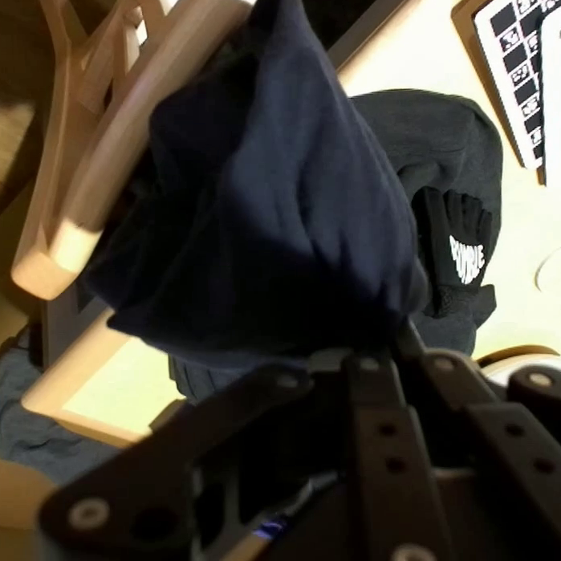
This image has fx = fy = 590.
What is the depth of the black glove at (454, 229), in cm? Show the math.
Actual span ≈ 9.5 cm
Edge pixels: (449, 191), (463, 287)
Span in pixels = √((463 − 449)² + (287 − 191)²) = 97 px
Distance = focal length × actual span ÷ span in pixels = 590 × 9.5 ÷ 97 = 57.8 cm
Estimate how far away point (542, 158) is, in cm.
58.1
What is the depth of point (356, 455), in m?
0.09
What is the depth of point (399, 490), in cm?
8.2
